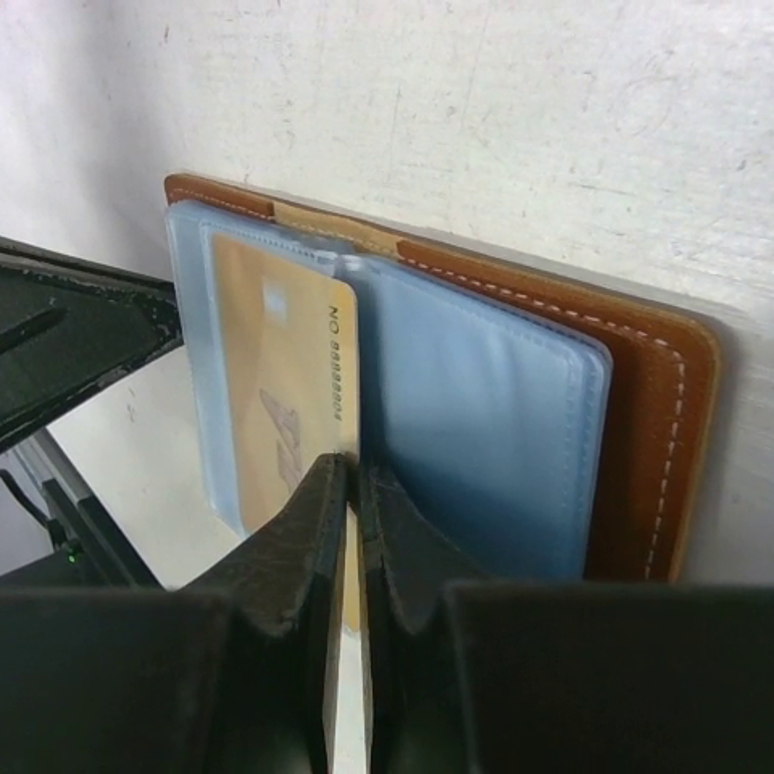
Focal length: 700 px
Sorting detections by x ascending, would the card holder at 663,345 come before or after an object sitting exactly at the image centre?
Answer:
after
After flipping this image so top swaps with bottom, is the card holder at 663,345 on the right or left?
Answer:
right
